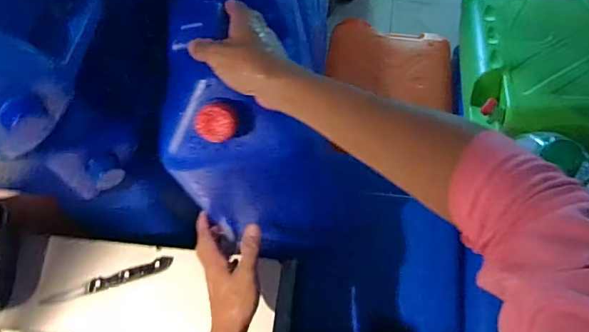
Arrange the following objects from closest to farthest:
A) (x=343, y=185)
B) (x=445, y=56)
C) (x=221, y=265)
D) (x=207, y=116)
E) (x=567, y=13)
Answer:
(x=207, y=116) → (x=221, y=265) → (x=343, y=185) → (x=567, y=13) → (x=445, y=56)

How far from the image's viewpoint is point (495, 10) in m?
0.977

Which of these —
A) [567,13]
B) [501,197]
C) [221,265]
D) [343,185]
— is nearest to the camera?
[501,197]

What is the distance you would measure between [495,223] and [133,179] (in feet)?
2.050

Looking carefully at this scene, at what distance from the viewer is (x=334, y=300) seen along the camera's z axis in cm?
90.7

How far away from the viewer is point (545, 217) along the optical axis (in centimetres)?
27.3

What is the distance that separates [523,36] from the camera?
3.031ft

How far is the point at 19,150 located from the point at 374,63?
91.6cm

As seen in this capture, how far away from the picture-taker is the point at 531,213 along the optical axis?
0.924 ft

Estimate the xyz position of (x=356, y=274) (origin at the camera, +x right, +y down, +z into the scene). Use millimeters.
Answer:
(123, 210, 898)

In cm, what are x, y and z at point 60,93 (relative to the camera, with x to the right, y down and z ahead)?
(-23.0, -7.2, 47.5)

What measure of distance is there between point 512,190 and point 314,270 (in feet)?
2.058

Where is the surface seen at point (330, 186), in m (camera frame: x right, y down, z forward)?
(0.068, 0.038, 0.848)

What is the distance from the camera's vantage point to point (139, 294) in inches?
27.06

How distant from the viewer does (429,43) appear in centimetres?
114.8

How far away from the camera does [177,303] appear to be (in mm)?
688

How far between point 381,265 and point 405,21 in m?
1.379

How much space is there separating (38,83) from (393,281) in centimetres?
70.3

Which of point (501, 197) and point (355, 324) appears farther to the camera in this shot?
point (355, 324)

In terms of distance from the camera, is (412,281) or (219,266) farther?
(412,281)

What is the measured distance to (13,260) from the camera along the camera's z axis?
0.702m

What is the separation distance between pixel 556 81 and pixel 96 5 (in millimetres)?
799
